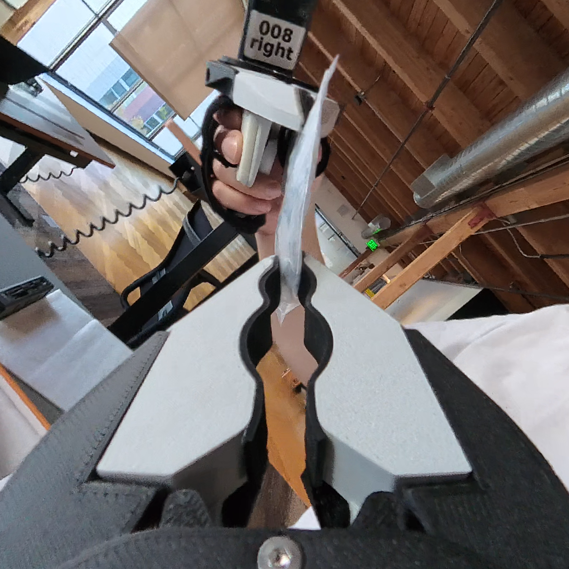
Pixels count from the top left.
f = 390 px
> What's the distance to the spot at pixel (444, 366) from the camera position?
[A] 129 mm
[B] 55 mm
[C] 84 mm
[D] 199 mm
[C]
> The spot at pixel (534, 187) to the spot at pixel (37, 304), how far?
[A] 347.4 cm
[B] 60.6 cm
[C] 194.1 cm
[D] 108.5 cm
[A]
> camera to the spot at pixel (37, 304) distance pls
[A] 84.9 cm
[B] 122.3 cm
[A]
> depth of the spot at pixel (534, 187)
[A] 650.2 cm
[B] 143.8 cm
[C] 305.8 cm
[C]
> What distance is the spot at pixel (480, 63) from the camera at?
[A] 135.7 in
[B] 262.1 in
[A]
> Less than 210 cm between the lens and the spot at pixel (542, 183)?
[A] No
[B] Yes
[A]
